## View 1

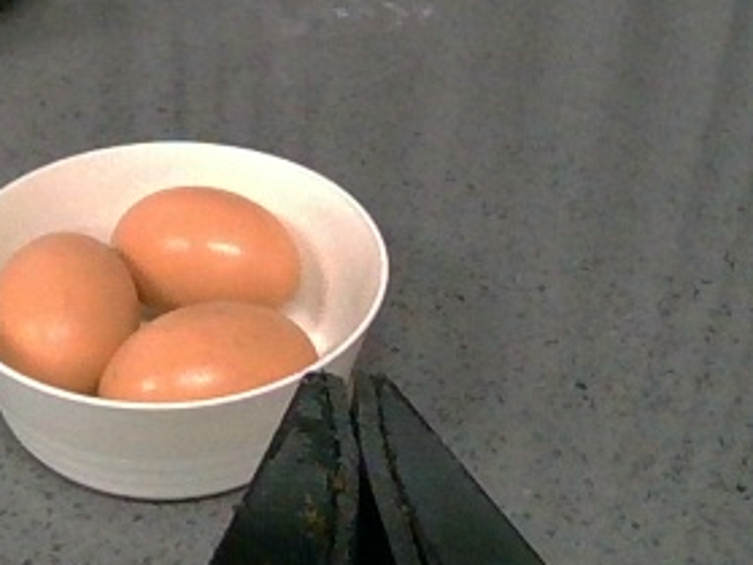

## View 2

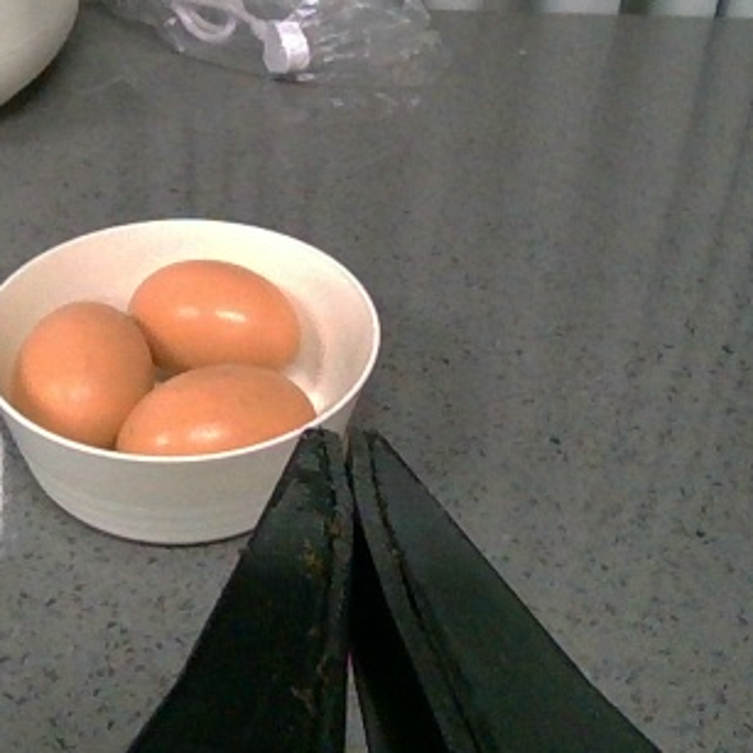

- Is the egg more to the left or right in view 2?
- Left.
